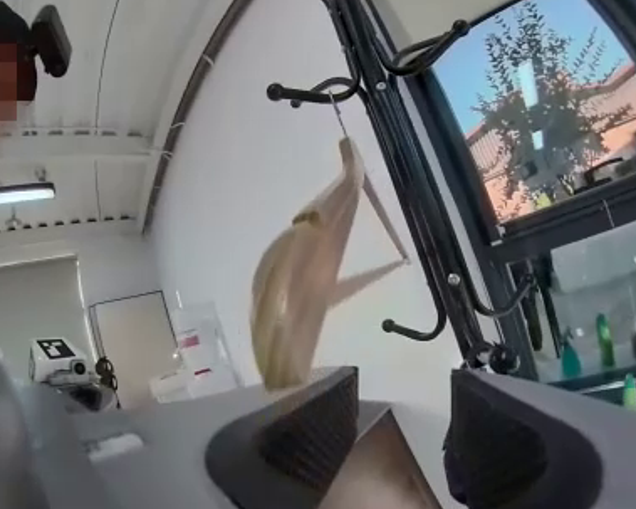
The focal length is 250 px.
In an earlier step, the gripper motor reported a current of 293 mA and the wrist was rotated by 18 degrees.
Question: Depth to the surface at (240,91), please. Tell me briefly.
Answer: The surface at (240,91) is at a depth of 116 cm.

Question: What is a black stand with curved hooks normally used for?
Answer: It is normally used for hanging coats, hats, bags and similar items.

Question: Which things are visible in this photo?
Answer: The photo shows gripper jaws, a black stand with curved hooks, a pale hanging item, a window, a ceiling light and some green bottles.

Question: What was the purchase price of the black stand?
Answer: The photo cannot show its price.

Question: Find the depth of the rack at pixel (383,113). Use a full sentence.
Answer: Along the camera's viewing axis, the rack at pixel (383,113) is 26 cm out.

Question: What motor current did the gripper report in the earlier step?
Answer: It reported 293 mA.

Question: So how far away from us is the surface at (438,372) in this picture? Use a full sentence.
Answer: From the look of it, the surface at (438,372) is 54 cm from the camera.

